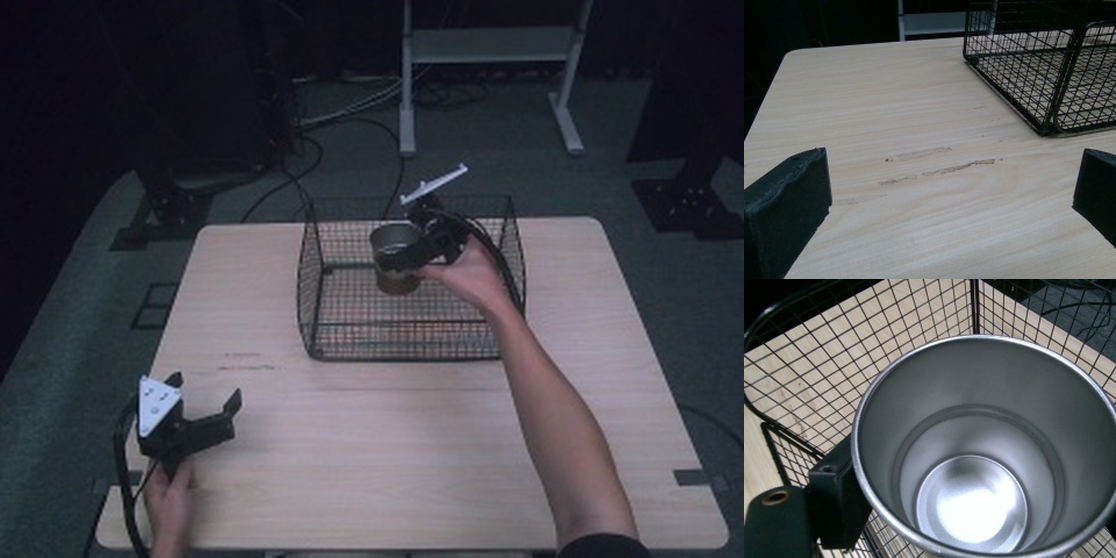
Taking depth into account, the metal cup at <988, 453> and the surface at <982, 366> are 49mm apart.
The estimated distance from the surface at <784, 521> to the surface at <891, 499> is 36mm.
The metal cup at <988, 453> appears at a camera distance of 123mm.
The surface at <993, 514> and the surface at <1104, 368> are 260mm apart.
